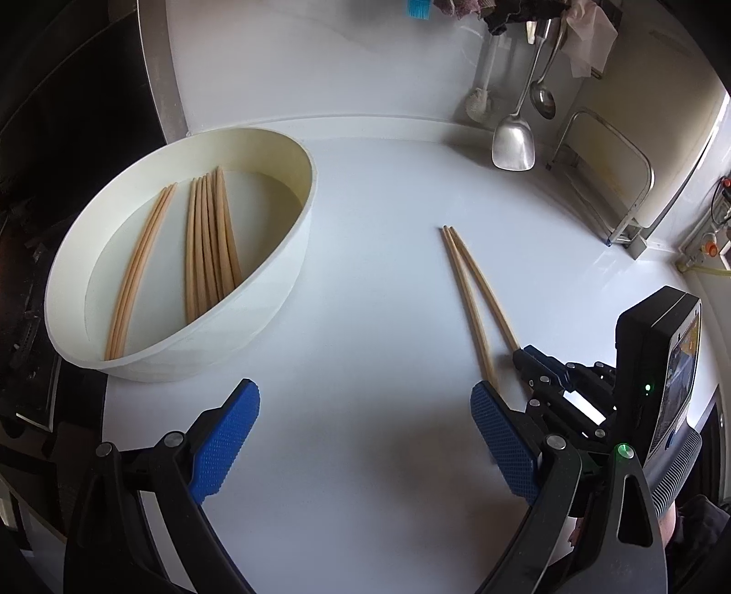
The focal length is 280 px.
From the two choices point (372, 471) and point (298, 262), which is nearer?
point (372, 471)

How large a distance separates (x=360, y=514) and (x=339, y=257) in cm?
21.6

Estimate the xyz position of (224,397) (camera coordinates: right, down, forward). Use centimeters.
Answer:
(-10.6, 6.8, 18.3)

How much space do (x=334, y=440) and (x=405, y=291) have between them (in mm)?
138

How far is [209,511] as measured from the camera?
0.442ft

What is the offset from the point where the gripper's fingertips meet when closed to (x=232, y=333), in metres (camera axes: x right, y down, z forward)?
(-0.083, -0.017, 0.030)

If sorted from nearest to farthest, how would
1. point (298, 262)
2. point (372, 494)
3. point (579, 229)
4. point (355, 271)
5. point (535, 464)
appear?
point (535, 464)
point (372, 494)
point (298, 262)
point (355, 271)
point (579, 229)

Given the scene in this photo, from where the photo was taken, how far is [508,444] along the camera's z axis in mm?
74

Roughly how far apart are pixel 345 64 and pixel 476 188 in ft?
0.878

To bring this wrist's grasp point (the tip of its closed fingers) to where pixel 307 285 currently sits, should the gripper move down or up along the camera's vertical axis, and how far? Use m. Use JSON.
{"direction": "up", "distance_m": 0.052}

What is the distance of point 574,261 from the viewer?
29.4cm

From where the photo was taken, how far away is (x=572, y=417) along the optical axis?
124 millimetres

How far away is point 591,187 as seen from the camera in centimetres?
38.4

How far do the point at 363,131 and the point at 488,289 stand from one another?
325mm

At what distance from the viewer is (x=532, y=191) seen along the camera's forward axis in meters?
0.371

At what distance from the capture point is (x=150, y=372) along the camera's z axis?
0.134 m

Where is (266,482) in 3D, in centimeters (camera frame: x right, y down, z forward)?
(-6.8, 12.0, 15.4)

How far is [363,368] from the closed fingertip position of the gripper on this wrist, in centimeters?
7.6

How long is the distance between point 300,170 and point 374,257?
110mm

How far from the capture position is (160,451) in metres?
0.057

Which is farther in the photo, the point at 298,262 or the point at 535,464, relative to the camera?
the point at 298,262

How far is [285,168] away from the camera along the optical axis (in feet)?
0.856

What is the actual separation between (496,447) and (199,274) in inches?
9.22

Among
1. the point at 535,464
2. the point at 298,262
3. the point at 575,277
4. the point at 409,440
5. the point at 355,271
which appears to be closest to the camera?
the point at 535,464

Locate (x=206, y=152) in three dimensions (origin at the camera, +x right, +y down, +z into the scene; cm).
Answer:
(-19.5, -18.8, 26.7)

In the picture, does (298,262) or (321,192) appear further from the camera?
(321,192)

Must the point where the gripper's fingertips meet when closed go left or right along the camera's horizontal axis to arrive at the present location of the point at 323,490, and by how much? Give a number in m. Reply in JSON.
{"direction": "left", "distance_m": 0.028}
